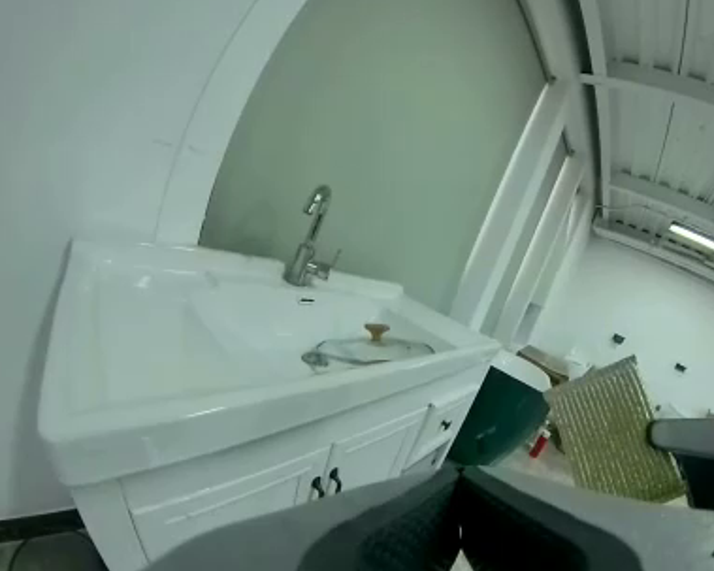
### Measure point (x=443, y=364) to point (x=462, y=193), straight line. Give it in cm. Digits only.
123.9

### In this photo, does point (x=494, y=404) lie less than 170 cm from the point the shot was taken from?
Yes.

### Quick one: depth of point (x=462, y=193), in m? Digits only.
1.513

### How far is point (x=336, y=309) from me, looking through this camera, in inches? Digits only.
33.9

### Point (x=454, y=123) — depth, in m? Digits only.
1.275

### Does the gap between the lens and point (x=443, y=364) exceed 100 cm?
No.

